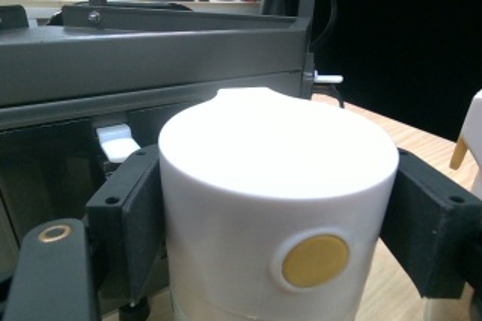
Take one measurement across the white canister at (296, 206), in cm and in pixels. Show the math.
Physical span ≈ 5.2 cm
Edges: (164, 206), (384, 206)
Span in pixels = 384 − 164 = 220 px
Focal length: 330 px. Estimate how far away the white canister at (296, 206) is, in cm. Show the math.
Distance = focal length × physical span / span in pixels = 330 × 5.2 / 220 = 7.8 cm
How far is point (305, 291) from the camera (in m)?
0.07
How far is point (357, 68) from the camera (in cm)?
145.3
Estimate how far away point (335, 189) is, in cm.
6.7
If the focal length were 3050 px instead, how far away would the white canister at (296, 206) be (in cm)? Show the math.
Distance = focal length × physical span / span in pixels = 3050 × 5.2 / 220 = 72.1 cm
